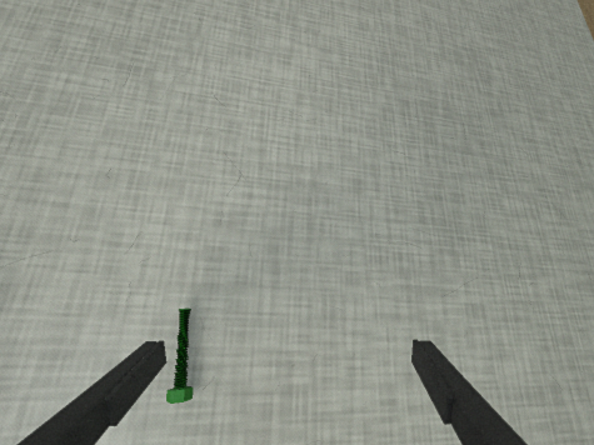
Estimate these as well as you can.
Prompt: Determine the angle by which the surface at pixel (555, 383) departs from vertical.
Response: About 90 deg.

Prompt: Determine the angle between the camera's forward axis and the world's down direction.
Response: About 23 deg.

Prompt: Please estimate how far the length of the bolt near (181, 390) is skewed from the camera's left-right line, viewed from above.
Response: About 87 deg.

